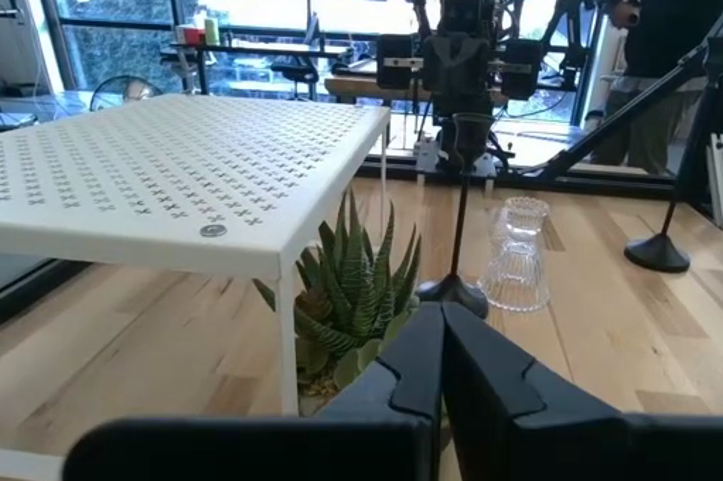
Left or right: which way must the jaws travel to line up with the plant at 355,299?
Left.
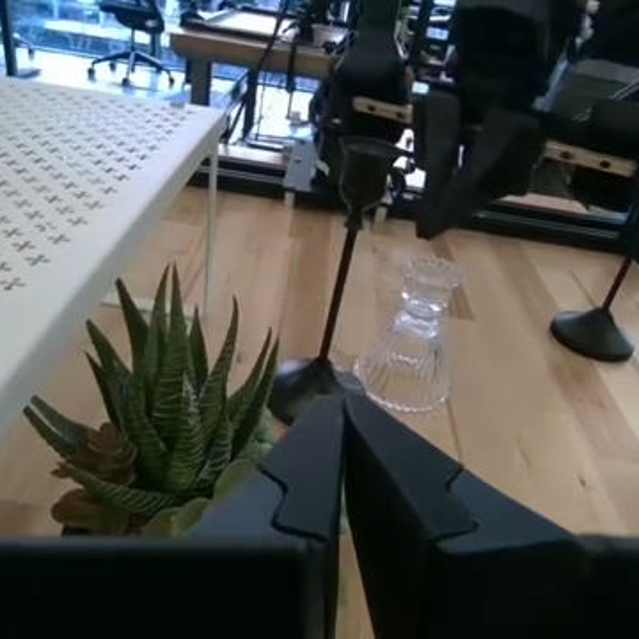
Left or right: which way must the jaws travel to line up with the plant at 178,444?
Left.
